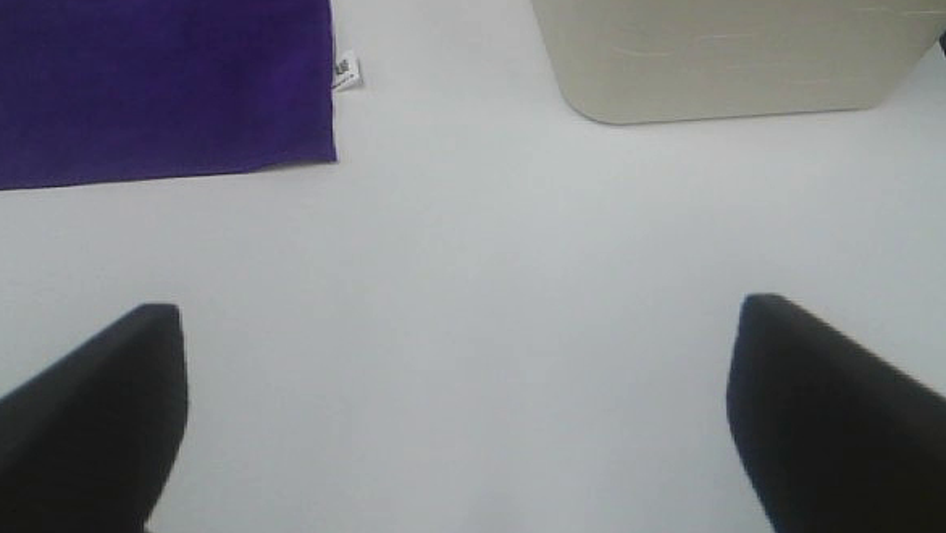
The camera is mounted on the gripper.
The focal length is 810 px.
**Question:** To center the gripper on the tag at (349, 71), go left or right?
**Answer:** Left.

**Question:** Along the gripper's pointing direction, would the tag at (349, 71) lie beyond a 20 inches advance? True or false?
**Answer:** False.

